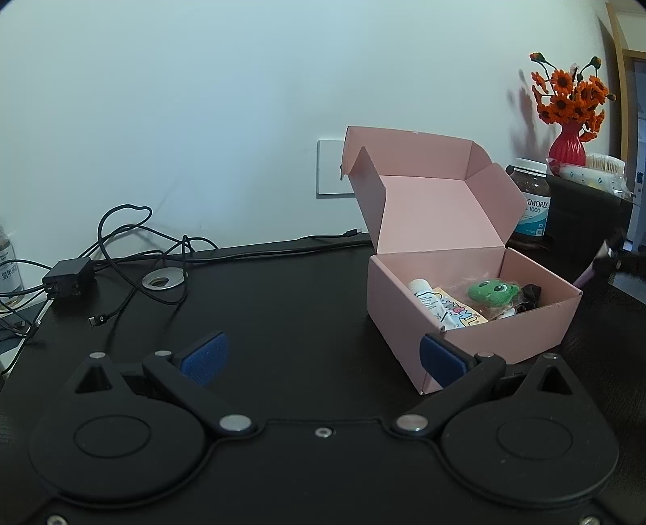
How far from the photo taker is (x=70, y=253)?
1.162 ft

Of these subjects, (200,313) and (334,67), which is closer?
(200,313)

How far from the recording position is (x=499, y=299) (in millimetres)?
242

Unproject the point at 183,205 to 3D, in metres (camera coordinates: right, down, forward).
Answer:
(-0.210, -0.086, 0.414)

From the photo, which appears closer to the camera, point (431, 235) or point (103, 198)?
point (431, 235)

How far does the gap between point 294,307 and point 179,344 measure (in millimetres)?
118

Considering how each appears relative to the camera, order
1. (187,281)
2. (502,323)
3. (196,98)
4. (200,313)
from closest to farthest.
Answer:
1. (502,323)
2. (200,313)
3. (187,281)
4. (196,98)

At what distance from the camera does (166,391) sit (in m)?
0.069

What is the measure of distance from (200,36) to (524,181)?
0.589 meters

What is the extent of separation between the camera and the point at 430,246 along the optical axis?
11.07 inches

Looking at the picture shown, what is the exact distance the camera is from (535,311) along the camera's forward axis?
18.2cm

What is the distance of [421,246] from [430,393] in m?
0.142

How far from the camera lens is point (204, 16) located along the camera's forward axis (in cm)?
31.4

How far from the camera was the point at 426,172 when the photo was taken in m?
0.339

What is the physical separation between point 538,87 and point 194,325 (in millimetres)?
920

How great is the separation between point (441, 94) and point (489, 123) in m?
0.170

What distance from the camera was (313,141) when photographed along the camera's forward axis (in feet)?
1.490

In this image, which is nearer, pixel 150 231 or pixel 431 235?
pixel 431 235

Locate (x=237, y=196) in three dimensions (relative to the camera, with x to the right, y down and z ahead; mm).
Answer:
(-132, -102, 440)

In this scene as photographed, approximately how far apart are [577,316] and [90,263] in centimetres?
61.4

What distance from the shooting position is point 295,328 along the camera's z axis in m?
0.263

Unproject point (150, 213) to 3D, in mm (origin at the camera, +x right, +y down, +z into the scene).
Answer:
(-258, -74, 394)

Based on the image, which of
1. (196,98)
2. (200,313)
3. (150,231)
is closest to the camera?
(200,313)
